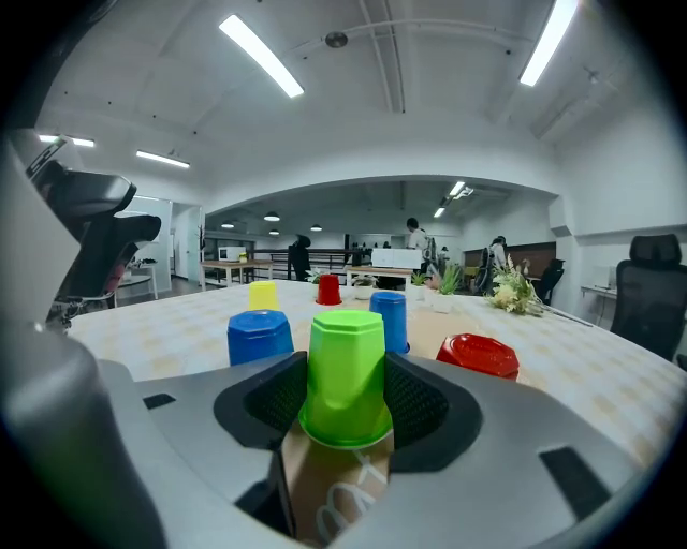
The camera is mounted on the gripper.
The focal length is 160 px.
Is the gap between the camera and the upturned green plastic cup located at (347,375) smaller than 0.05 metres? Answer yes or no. No
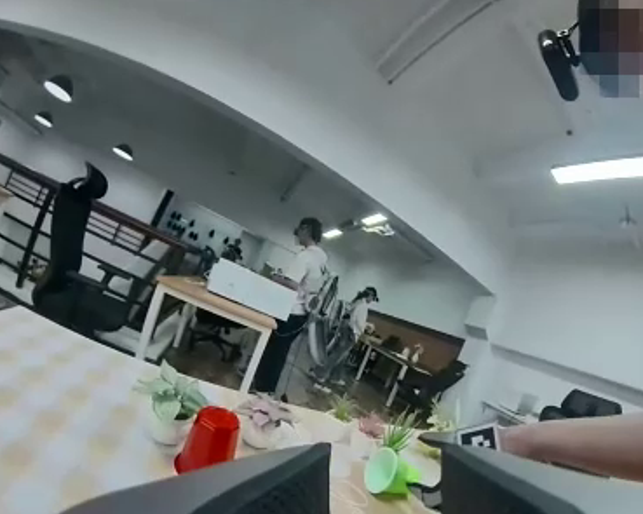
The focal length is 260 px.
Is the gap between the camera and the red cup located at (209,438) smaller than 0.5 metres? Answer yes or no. Yes
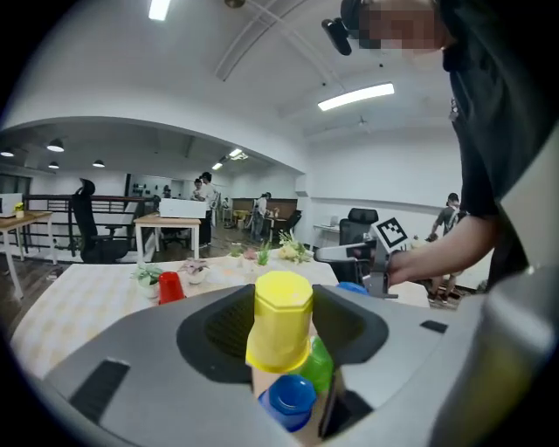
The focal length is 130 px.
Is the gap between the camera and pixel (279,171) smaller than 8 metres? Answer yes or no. Yes
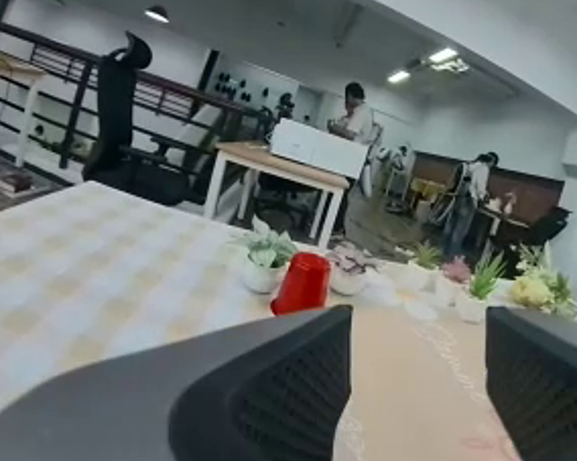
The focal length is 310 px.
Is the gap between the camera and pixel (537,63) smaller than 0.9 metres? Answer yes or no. No
